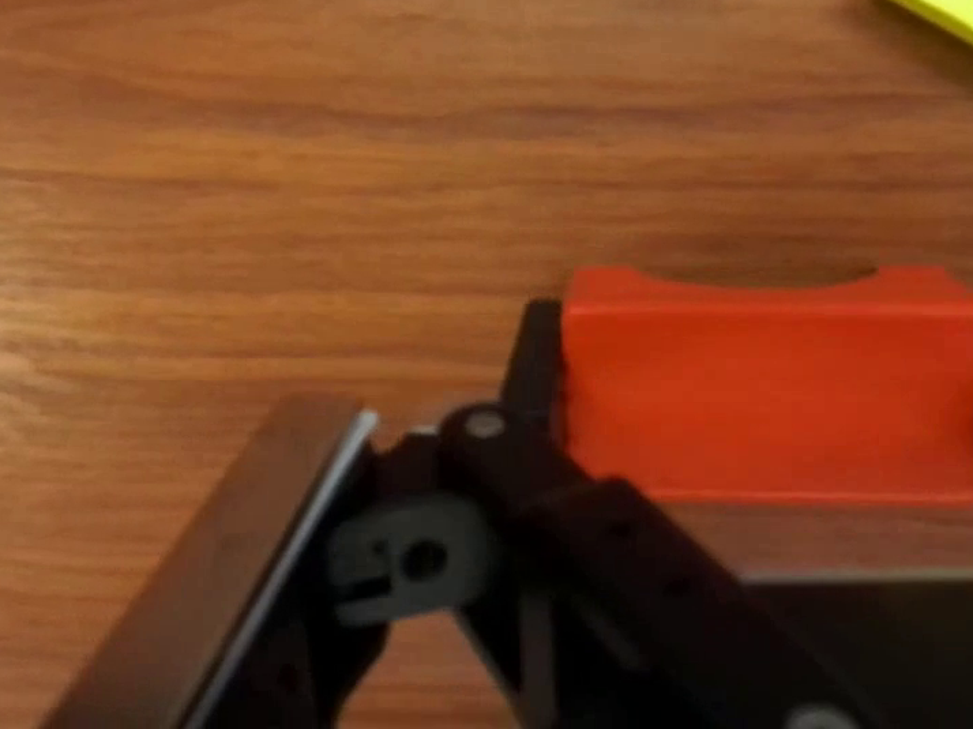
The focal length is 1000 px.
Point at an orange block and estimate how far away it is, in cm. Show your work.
Pixel: (786, 397)
Edge pixels: (778, 290), (778, 502)
Apparent size = 502 - 290 = 212 px
Real size ~ 3.2 cm
Depth = focal length * real size / apparent size = 1000 * 3.2 / 212 = 15.1 cm
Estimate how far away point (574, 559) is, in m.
0.089
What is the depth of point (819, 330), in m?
0.144
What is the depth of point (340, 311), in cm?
19.0
